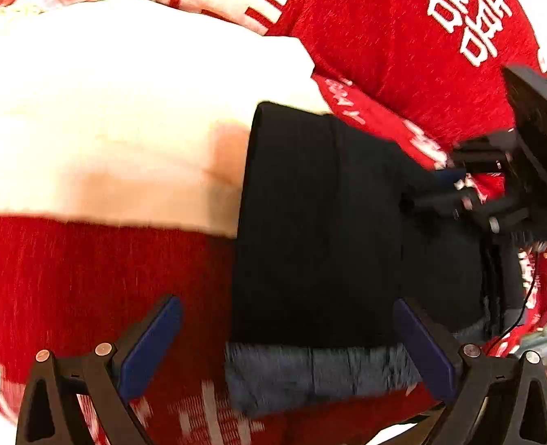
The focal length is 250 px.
* **the surface at column 197, row 218–the surface at column 260, row 81 distance:** 0.191 m.
* **the surface at column 130, row 194–the surface at column 220, row 415 distance:** 0.137 m.
* **the surface at column 149, row 137–the surface at column 275, row 319 distance:** 0.143 m.
* **the surface at column 260, row 81 depth estimate:** 0.253 m.
* **depth to the surface at column 220, row 415:** 0.107 m.
